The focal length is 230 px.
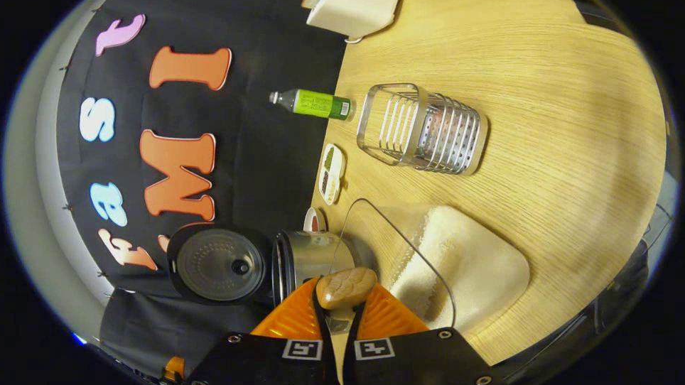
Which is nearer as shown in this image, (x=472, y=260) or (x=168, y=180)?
(x=472, y=260)

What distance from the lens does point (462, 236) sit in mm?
206

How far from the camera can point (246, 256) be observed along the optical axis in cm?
47.2

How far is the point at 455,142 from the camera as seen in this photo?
175mm

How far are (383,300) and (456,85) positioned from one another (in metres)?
0.266

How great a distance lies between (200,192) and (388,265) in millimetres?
744

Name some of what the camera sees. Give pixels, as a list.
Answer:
- wooden spoon (346, 288)

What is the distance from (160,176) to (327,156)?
0.645 m

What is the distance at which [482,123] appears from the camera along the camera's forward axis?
0.568 feet

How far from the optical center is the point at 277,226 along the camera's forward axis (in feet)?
3.068

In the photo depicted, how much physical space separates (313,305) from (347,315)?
0.066 feet

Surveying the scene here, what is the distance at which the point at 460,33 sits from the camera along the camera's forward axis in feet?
0.636

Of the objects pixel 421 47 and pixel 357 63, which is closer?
pixel 421 47

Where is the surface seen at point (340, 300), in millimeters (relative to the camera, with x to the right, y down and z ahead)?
(-1, 65, 108)

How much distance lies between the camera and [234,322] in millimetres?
899

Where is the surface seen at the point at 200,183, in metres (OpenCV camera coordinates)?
(-0.531, -0.028, 0.728)

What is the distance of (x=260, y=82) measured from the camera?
2.124ft

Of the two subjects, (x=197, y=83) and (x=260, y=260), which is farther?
(x=197, y=83)
